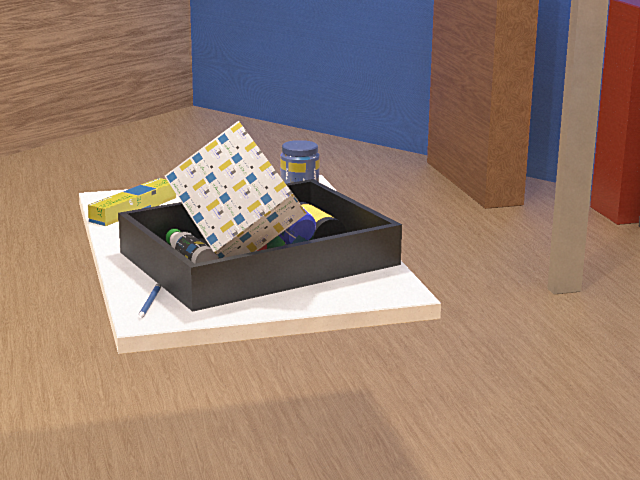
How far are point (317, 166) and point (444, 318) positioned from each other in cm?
125.2

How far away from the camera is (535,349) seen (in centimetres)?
323.4

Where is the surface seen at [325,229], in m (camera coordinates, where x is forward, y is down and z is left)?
(2.037, -0.018, -0.010)

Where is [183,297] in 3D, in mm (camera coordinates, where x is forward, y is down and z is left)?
(1859, 92, 218)

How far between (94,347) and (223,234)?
4.760 feet

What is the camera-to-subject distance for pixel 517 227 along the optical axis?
416.9cm

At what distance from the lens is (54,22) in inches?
197.11

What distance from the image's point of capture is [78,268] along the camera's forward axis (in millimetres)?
3767

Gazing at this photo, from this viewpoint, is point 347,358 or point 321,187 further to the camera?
point 347,358

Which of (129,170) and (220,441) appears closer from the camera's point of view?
(220,441)

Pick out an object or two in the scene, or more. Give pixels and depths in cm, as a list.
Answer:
- pen [150, 300]: 185.5 cm

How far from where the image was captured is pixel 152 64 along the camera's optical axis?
552.5 centimetres

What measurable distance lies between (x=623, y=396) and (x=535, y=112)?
1.893 meters

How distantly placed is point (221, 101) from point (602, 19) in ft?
8.834

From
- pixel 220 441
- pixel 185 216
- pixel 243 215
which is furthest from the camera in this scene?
pixel 220 441

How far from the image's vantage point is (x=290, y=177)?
7.474 ft

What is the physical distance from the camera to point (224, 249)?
1880 millimetres

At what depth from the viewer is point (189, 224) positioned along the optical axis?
212.0cm
